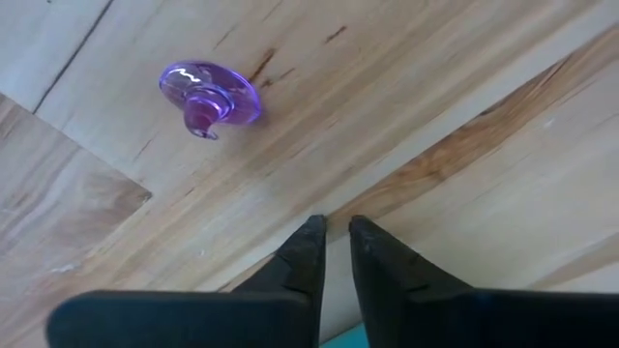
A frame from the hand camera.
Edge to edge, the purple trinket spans 17 millimeters.
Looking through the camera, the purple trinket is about 72 millimeters away.
